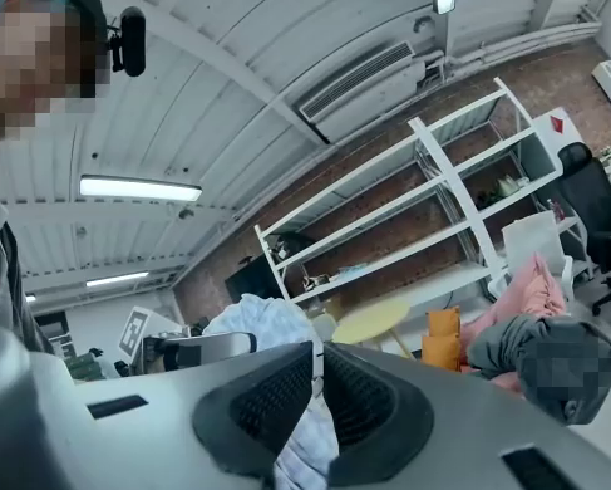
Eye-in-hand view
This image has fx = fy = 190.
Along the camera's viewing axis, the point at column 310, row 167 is 8.4 feet out.
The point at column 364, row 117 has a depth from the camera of 6.5 feet.
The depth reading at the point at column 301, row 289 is 8.9 feet.
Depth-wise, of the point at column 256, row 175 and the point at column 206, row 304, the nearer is the point at column 256, row 175.
